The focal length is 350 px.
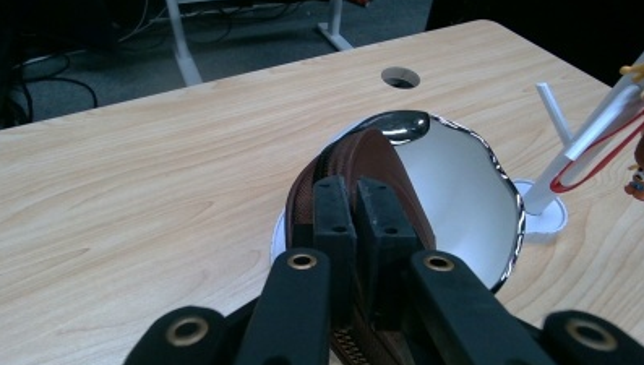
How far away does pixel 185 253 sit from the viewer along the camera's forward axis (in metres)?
0.267

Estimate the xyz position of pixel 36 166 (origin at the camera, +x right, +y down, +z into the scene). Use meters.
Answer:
(-0.259, -0.015, 0.309)

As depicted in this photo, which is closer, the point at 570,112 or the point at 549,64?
the point at 570,112

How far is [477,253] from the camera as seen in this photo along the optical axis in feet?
0.719

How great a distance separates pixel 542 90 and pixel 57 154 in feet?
1.356

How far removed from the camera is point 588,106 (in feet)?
1.463

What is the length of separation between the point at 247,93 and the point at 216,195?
152mm

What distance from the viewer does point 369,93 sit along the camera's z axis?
0.425 m

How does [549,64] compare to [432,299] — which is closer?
[432,299]

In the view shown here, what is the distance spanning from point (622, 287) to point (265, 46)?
71.43 inches

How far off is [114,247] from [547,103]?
34.0 centimetres

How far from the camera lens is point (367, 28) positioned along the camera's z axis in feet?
6.856

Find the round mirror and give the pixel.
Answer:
(458, 193)

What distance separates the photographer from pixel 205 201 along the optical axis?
0.301 metres

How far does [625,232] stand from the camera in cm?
31.7

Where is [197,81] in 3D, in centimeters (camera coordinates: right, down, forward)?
(-54.6, -43.9, 152.1)

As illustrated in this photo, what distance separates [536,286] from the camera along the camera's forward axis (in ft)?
0.899
